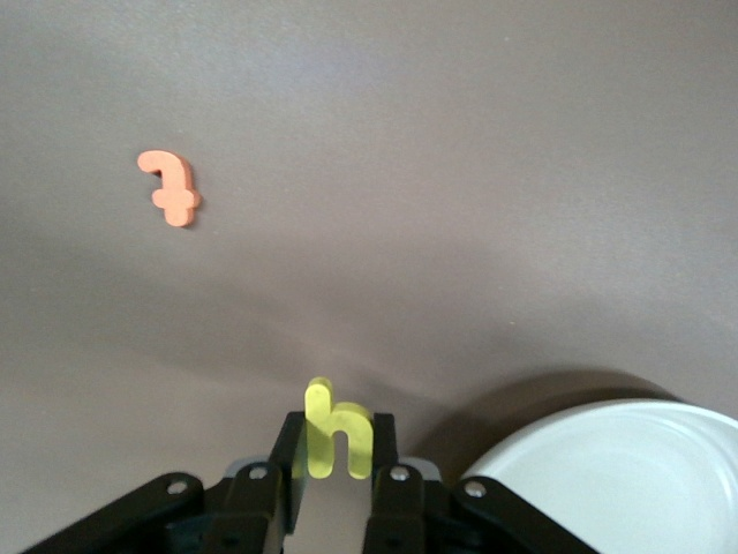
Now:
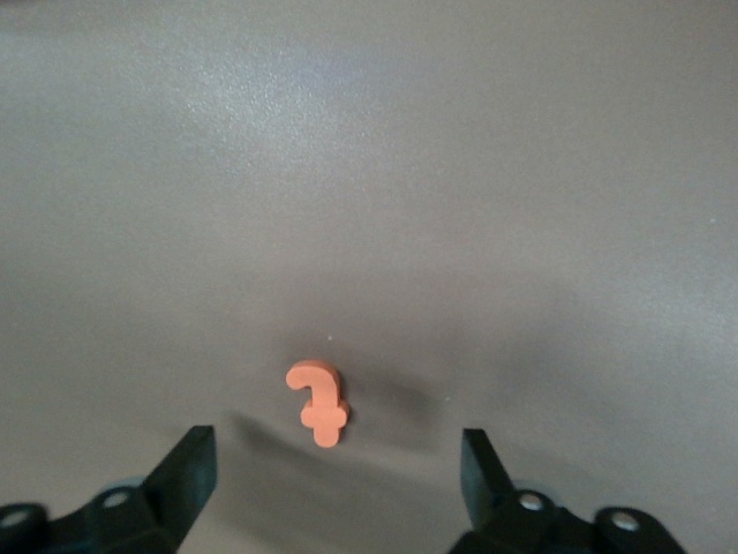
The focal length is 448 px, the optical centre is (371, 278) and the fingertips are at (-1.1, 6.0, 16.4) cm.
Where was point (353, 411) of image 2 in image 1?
[203, 200]
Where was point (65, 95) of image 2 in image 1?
out of view
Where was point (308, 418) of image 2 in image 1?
[159, 199]
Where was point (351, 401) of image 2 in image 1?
[201, 191]
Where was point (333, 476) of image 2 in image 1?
[182, 253]
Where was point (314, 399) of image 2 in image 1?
[164, 181]
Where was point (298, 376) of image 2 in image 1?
[148, 160]
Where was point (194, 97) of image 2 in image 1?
out of view
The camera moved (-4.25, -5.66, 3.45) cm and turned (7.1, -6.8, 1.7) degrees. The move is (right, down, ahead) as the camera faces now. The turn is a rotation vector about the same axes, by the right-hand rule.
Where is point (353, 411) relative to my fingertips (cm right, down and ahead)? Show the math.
Match in image 1: (203, 200)
Lens distortion: small
Corrected for the turn = (203, 200) rotated by (-7.1, 6.8, -1.7) degrees = (262, 262)
Shift in y = 262 - 411 = -149 px
Pixels from centre = 262 - 278 = -16 px
Depth = (focal length * move down - pixels from centre * move ahead) / shift = (448 * (-5.66) - (-16) * 3.45) / (-149) = (-2535.68 - (-55.2)) / (-149) = -2480.48 / (-149) = 16.6 cm
Right of the camera = (x - centre x) * depth / focal length = (353 - 371) * 16.6 / 448 = -0.7 cm
Down from the camera = (y - centre y) * depth / focal length = (411 - 278) * 16.6 / 448 = 4.9 cm
From the fingertips = (right, down, depth) - fingertips = (-0.7, 4.9, 16.6) - (-1.1, 6.0, 16.4) = (0.4, -1.1, 0.2) cm
Between the fingers? maybe
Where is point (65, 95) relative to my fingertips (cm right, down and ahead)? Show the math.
Match in image 1: out of view, so can't triangulate
Estimated depth: about 15.9 cm
Right of the camera: about -11.0 cm
Down from the camera: about -6.6 cm
From the fingertips = (right, down, depth) - fingertips = (-11.0, -6.6, 15.9) - (-1.1, 6.0, 16.4) = (-9.9, -12.6, -0.5) cm
Between the fingers? no
